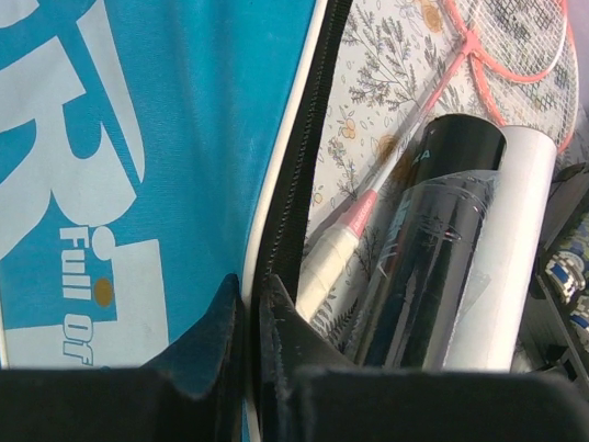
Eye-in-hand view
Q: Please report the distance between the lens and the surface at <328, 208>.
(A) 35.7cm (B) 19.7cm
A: (A)
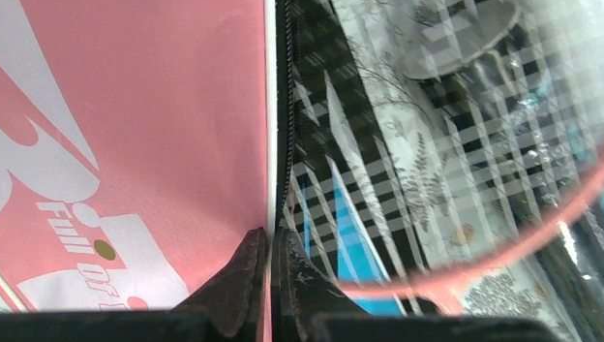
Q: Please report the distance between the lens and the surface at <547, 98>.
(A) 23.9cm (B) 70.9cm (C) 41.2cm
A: (A)
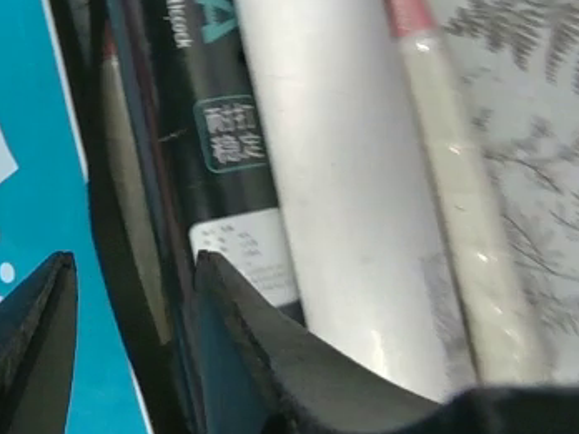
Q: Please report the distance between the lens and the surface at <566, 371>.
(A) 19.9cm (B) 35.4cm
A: (B)
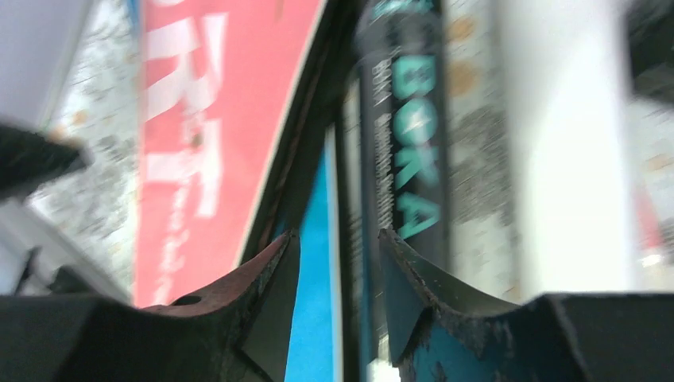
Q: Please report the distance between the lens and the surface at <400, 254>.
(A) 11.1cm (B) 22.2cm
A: (A)
